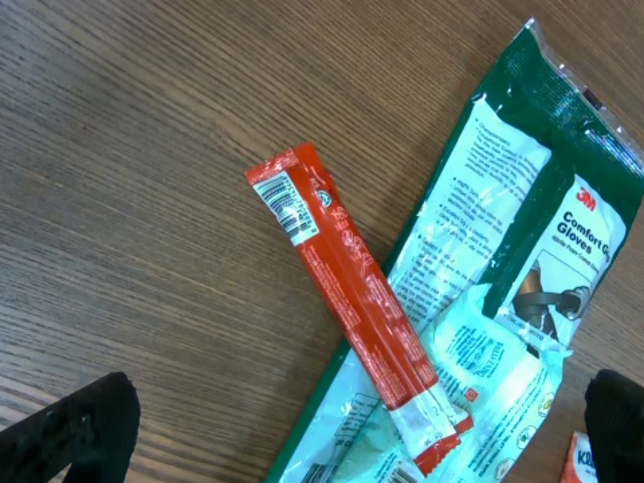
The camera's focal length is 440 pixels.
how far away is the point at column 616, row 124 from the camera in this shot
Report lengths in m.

Depth: 0.240 m.

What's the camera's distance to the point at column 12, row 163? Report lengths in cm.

The camera is 17.2 cm from the point at column 12, row 163.

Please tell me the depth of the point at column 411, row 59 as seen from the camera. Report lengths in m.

That's 0.209 m.

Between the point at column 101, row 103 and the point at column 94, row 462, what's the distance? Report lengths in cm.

Straight line: 14.1 cm.

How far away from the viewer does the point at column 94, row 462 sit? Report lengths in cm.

I'd say 8.1 cm.

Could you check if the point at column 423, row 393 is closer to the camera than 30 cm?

Yep.

